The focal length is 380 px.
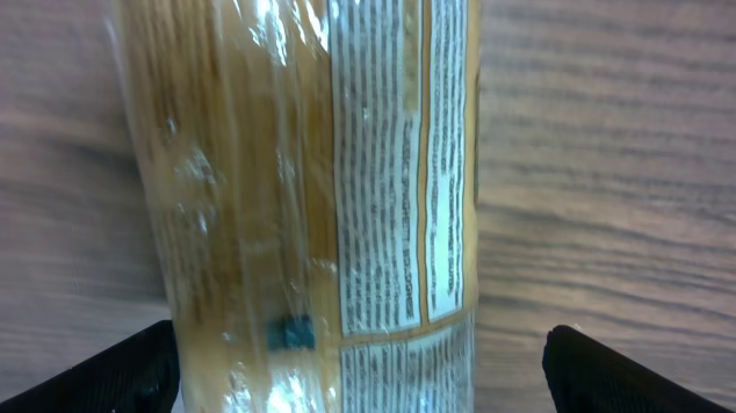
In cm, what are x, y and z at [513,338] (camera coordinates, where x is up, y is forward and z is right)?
(-4.5, 13.0, 5.0)

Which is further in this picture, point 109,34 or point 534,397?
point 534,397

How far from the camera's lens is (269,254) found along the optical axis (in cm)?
8.1

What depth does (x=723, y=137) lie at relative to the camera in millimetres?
128

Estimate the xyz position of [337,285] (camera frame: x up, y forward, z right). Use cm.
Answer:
(-1.8, 8.4, -0.7)

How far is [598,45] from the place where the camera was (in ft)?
0.372

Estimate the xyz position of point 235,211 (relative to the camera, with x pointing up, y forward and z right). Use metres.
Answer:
(-0.001, 0.080, -0.028)

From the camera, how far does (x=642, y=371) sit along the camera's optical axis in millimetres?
67

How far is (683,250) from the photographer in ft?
0.442

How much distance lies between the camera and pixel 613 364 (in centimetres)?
7.1

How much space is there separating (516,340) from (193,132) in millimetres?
119

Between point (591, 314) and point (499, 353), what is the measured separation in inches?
1.43

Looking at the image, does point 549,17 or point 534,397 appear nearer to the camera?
point 549,17

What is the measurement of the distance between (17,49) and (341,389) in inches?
4.40

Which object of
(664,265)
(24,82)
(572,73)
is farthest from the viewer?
(664,265)

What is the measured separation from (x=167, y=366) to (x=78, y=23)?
0.085 metres

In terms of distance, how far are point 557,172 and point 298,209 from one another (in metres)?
0.085

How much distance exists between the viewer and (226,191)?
79 mm

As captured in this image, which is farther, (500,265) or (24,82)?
(500,265)

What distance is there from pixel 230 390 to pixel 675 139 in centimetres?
15.4

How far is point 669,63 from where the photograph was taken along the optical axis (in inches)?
4.66

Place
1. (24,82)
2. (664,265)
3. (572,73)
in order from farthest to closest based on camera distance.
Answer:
(664,265) → (572,73) → (24,82)

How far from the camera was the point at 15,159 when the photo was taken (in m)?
0.093
